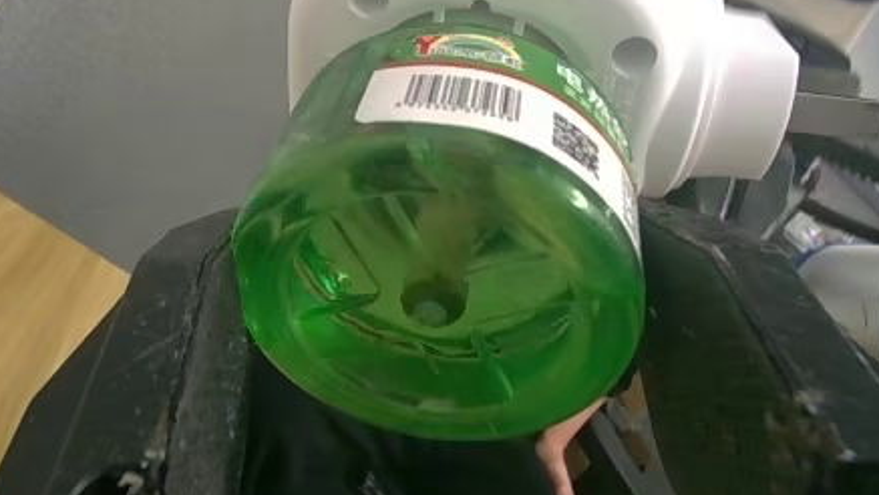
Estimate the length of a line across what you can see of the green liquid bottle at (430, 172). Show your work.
Actual size ≈ 5.0 cm
Opposite edges: (418, 21), (452, 436)
Size in pixels = sqrt((452 - 418)^2 + (436 - 21)^2) = 416 px
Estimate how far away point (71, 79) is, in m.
0.739
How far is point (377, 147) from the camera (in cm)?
7.7
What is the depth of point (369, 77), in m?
0.088
